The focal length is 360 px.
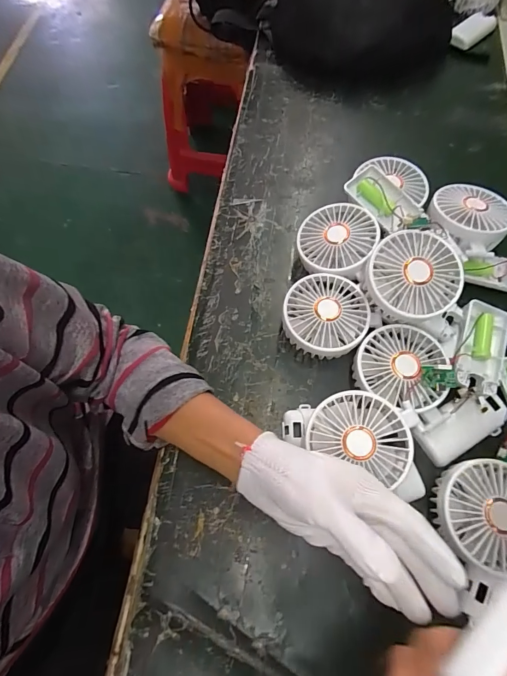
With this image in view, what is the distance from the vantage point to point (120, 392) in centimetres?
33.4

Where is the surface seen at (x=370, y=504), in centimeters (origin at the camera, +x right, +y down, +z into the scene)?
(8.1, 11.6, 25.3)

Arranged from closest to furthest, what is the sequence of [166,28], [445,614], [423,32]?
[445,614], [423,32], [166,28]

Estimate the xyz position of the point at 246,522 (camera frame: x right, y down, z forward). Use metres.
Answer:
(-0.006, 0.169, 0.335)

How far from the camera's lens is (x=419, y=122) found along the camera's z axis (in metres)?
0.55

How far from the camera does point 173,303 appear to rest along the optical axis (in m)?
1.24

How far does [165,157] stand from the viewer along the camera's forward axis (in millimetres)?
1537

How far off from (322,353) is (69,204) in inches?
58.58

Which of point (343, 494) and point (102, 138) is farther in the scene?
point (102, 138)

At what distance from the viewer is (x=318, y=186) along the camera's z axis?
484mm

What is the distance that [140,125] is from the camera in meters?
1.70

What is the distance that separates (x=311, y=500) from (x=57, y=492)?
21.4 centimetres

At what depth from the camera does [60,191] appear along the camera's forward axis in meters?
1.57

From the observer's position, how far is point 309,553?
0.33 metres

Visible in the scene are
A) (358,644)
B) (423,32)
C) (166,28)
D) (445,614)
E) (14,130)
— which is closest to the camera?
(445,614)

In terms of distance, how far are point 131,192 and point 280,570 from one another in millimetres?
1584

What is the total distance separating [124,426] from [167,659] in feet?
0.63

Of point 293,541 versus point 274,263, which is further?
point 274,263

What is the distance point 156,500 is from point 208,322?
7.39 inches

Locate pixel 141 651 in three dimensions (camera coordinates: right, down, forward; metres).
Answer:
(-0.093, 0.259, 0.301)

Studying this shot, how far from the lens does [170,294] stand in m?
1.24

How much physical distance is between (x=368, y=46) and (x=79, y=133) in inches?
63.49
